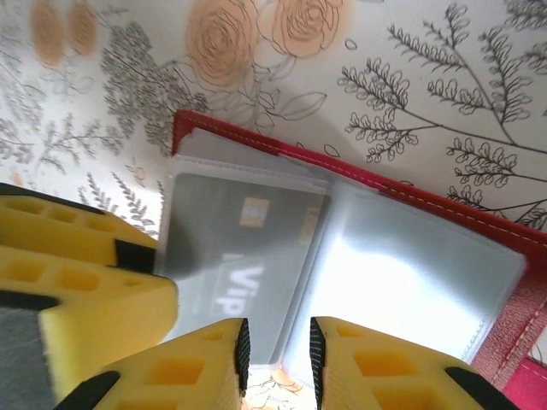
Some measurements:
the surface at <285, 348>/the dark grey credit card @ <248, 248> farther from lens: The surface at <285, 348>
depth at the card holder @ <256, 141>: 14.0 centimeters
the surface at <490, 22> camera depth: 9.2 centimeters
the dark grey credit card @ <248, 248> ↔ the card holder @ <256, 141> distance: 4.6 centimeters
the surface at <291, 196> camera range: 11.6 centimeters
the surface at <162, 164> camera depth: 18.0 centimeters
